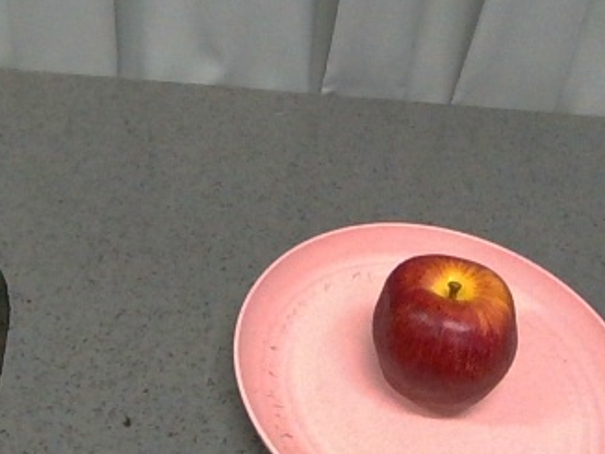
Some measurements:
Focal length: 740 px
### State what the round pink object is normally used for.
serving or holding food

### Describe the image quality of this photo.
slightly grainy, low resolution

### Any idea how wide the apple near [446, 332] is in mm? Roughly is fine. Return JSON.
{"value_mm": 73}

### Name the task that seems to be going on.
possibly picking or placing fruit

